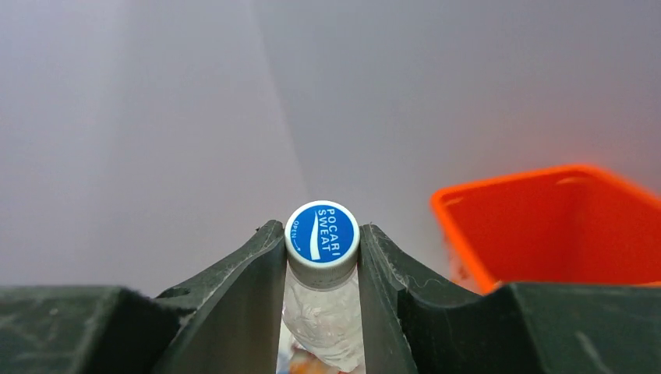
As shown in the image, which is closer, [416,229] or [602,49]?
[602,49]

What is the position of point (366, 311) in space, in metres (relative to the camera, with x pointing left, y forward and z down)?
(-0.012, 0.109, 0.040)

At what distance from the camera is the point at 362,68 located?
78.0cm

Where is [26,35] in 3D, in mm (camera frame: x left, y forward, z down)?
(479, 530, -240)

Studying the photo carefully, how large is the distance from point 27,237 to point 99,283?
5.95 inches

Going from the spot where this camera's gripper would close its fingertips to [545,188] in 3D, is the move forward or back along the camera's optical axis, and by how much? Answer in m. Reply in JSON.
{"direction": "forward", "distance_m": 0.447}

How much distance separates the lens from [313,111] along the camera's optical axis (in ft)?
2.993

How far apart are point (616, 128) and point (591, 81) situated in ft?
0.292

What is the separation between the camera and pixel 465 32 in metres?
0.628

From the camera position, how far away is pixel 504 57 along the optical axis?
0.606m

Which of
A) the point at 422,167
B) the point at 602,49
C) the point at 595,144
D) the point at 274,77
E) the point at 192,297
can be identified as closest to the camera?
the point at 192,297

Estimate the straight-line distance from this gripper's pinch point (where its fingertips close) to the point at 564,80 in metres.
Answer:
0.612

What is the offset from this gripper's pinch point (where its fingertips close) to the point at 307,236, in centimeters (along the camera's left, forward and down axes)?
(0.4, -3.0, -0.1)

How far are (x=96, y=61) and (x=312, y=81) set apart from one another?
46.2 centimetres

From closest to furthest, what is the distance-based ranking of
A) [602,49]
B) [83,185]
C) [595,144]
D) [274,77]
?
[602,49]
[595,144]
[83,185]
[274,77]

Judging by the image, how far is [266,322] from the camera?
0.096 meters

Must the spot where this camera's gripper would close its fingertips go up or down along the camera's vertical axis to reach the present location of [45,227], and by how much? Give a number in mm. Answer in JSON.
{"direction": "down", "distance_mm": 54}

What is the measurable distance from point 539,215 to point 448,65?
33.3 centimetres

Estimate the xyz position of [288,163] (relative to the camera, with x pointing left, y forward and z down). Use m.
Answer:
(0.117, 1.017, -0.070)

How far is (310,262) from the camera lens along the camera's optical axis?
114 mm

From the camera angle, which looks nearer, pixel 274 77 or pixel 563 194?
pixel 563 194

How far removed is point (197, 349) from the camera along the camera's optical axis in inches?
2.12

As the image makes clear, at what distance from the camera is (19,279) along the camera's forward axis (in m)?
0.569

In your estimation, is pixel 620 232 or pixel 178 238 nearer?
pixel 620 232

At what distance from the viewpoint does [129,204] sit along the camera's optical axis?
2.250 feet

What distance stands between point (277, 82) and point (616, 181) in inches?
29.16
